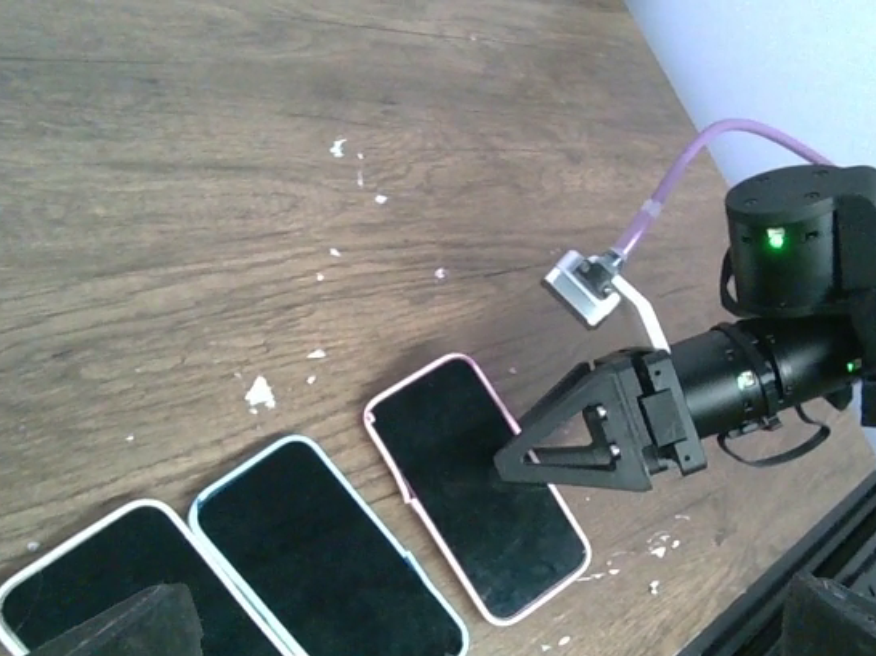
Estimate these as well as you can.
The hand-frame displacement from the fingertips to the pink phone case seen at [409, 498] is 44 millimetres to the left, 135 millimetres down and 227 millimetres forward.
